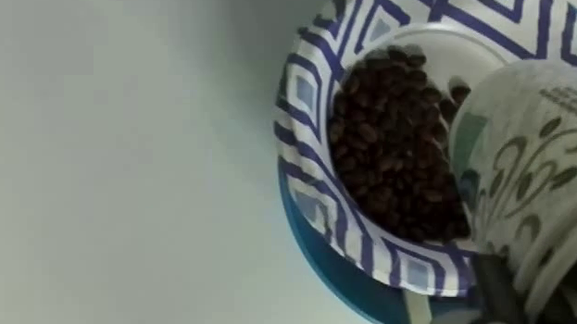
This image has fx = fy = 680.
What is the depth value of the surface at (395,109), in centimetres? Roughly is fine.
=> 32 centimetres.
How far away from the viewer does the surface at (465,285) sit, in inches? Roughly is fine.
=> 11 inches.
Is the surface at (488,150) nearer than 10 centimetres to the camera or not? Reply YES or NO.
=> NO.
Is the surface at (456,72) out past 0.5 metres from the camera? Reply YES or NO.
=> NO.
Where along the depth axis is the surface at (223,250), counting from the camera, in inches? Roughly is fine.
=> 15 inches.
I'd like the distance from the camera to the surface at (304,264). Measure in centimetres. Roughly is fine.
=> 38 centimetres.
